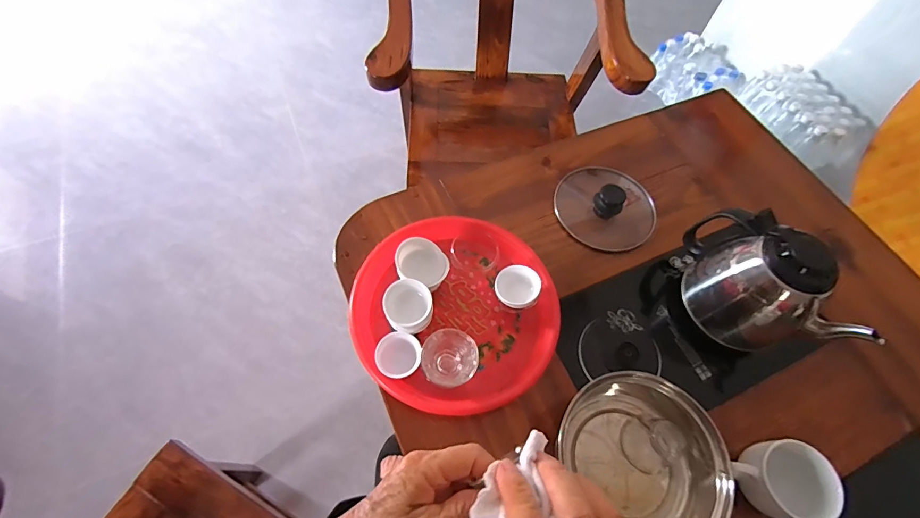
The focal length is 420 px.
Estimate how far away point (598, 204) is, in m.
0.604
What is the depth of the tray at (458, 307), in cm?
51.6
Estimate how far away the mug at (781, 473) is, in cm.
44.2
